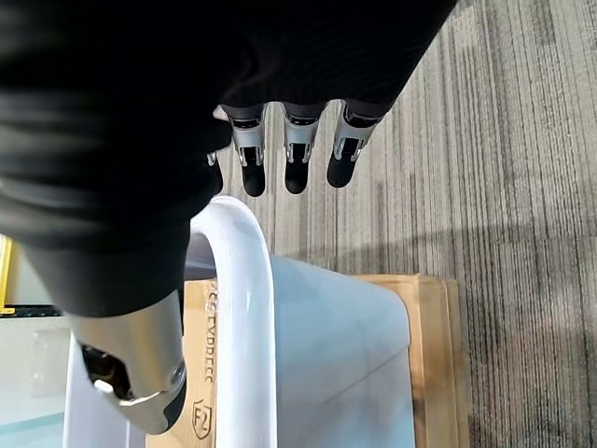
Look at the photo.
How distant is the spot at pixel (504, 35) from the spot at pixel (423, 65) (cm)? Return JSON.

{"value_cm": 12.1}

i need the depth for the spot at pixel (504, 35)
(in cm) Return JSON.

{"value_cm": 45.4}

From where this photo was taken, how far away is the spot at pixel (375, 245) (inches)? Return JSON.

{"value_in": 21.9}

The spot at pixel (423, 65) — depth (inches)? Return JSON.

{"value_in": 21.0}

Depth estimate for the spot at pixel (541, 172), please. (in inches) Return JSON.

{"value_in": 16.1}

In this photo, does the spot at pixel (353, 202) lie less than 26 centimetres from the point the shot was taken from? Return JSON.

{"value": false}

